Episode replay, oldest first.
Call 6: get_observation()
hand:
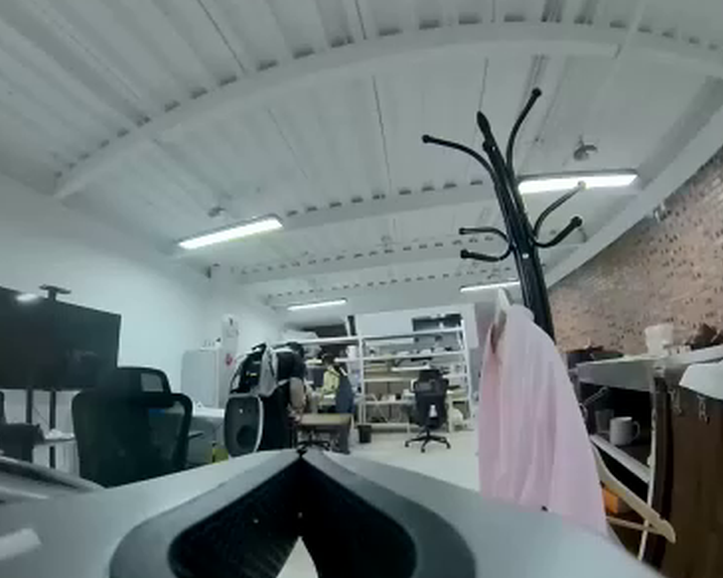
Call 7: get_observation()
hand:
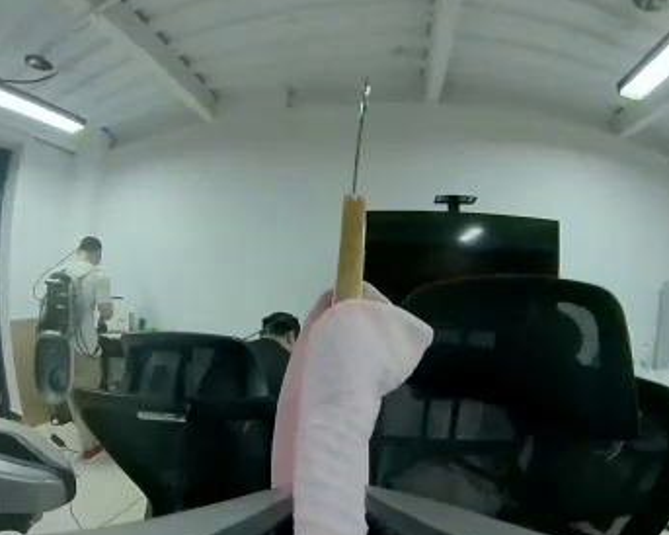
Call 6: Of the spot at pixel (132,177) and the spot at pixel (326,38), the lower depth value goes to the spot at pixel (326,38).
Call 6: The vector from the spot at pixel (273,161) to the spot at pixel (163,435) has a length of 2.27 meters.
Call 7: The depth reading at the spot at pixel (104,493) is 1.17 meters.
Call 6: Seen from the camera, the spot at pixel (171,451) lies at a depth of 1.01 meters.
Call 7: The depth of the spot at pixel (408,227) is 1.74 meters.
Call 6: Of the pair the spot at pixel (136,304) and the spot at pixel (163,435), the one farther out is the spot at pixel (136,304).
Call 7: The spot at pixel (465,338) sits 0.36 meters from the camera.
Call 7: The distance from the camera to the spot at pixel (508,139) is 2.13 meters.
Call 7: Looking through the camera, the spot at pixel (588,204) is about 1.95 meters away.
